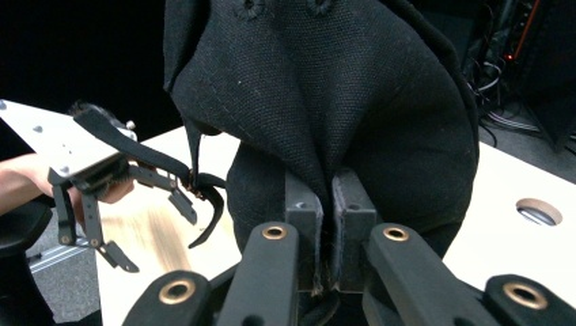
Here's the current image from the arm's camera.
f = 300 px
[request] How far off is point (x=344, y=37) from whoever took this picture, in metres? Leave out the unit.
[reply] 0.082
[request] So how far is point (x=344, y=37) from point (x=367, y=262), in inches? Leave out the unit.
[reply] 2.4
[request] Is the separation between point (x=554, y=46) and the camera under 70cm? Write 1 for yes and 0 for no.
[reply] 0
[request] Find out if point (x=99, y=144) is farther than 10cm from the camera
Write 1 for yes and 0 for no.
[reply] 1
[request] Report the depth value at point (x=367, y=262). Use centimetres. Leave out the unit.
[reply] 7.3
